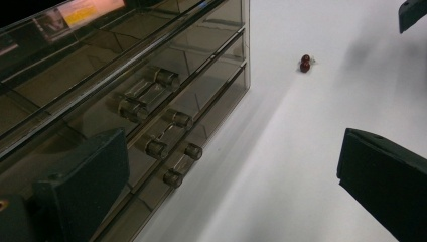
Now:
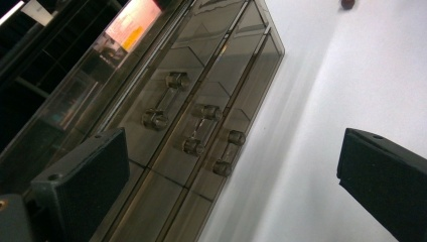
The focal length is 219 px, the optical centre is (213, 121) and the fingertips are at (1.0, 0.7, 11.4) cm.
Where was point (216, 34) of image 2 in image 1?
[205, 52]
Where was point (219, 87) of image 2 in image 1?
[194, 98]
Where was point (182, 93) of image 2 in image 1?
[168, 92]
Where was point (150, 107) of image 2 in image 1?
[130, 96]
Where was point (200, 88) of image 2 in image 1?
[179, 94]
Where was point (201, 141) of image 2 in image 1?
[168, 146]
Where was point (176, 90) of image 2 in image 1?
[164, 87]
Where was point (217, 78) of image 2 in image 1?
[194, 90]
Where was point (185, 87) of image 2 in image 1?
[173, 87]
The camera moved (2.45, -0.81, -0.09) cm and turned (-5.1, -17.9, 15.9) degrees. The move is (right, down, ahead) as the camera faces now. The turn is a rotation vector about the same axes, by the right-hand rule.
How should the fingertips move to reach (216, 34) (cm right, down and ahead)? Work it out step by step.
Same point in image 1: (205, 52)
Lens distortion: small
Without the rotation = (205, 52) rotated by (5.1, 17.9, -15.9) degrees = (252, 23)
Disparity in x = 252 − 216 = 36 px
Pixels from centre = 252 − 213 = 39 px
Depth = (focal length × move right − pixels from centre × move ahead) ÷ disparity = (219 × 2.45 − 39 × (-0.09)) ÷ 36 = (536.55 − (-3.51)) ÷ 36 = 540.06 ÷ 36 = 15.0 cm
Right of the camera = (x − centre x) × depth ÷ focal length = (216 − 213) × 15.0 ÷ 219 = 0.2 cm
Down from the camera = (y − centre y) × depth ÷ focal length = (34 − 121) × 15.0 ÷ 219 = -6.0 cm
From the fingertips = (right, down, depth) − fingertips = (0.2, -6.0, 15.0) − (1.0, 0.7, 11.4) = (-0.8, -6.7, 3.6) cm
Would closing now pinch that exact spot? no
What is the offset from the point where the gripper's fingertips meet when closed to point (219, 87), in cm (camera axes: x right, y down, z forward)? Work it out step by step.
Same point in image 1: (194, 98)
Lens distortion: small
Without the rotation = (194, 98) rotated by (5.1, 17.9, -15.9) degrees = (254, 74)
Disparity in x = 254 − 219 = 35 px
Pixels from centre = 254 − 213 = 41 px
Depth = (focal length × move right − pixels from centre × move ahead) ÷ disparity = (219 × 2.45 − 41 × (-0.09)) ÷ 35 = (536.55 − (-3.69)) ÷ 35 = 540.24 ÷ 35 = 15.4 cm
Right of the camera = (x − centre x) × depth ÷ focal length = (219 − 213) × 15.4 ÷ 219 = 0.4 cm
Down from the camera = (y − centre y) × depth ÷ focal length = (87 − 121) × 15.4 ÷ 219 = -2.4 cm
From the fingertips = (right, down, depth) − fingertips = (0.4, -2.4, 15.4) − (1.0, 0.7, 11.4) = (-0.6, -3.1, 4.0) cm
Would closing now pinch that exact spot? no
